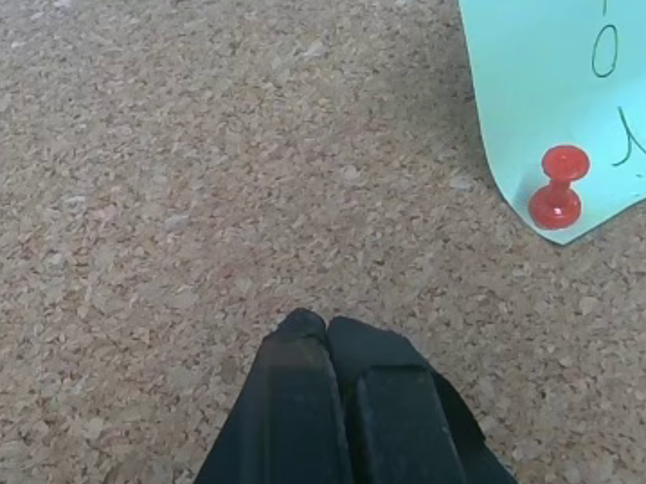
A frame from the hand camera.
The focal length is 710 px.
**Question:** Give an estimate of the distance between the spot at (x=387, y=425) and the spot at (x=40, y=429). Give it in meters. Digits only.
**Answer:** 0.056

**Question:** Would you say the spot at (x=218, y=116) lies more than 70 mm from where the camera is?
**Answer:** Yep.

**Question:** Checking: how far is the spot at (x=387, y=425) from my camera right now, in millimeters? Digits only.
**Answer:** 68

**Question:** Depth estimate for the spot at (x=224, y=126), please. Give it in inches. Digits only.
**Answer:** 5.3

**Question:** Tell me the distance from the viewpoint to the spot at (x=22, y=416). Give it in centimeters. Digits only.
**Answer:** 9.9

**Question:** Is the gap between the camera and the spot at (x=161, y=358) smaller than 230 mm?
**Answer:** Yep.

